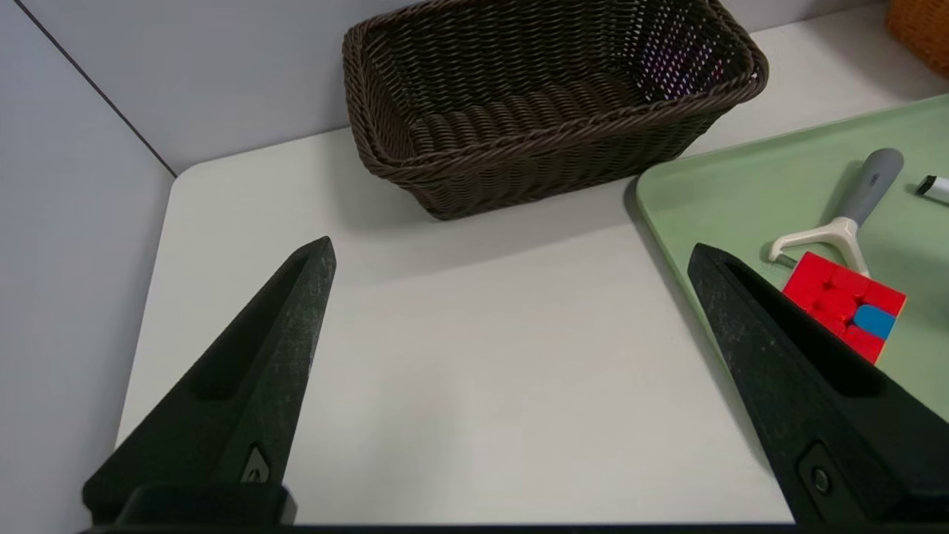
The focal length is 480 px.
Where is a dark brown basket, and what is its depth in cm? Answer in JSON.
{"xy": [525, 99], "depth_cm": 48.0}
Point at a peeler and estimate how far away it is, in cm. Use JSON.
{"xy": [881, 167], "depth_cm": 36.3}
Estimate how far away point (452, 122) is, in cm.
47.1
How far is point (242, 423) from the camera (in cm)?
7.1
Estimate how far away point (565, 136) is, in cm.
31.7
